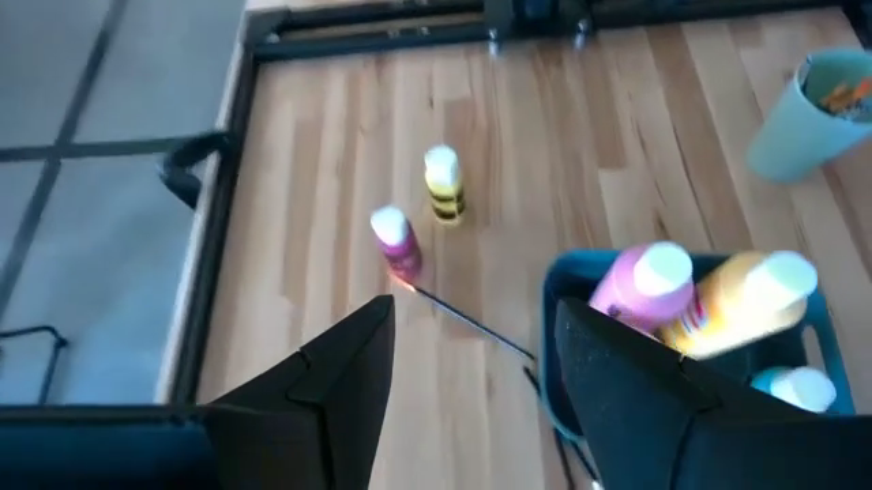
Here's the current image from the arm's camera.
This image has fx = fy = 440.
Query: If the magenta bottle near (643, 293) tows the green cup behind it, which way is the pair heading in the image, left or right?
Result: Left
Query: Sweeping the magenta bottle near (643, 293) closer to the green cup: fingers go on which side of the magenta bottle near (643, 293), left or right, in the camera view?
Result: Left
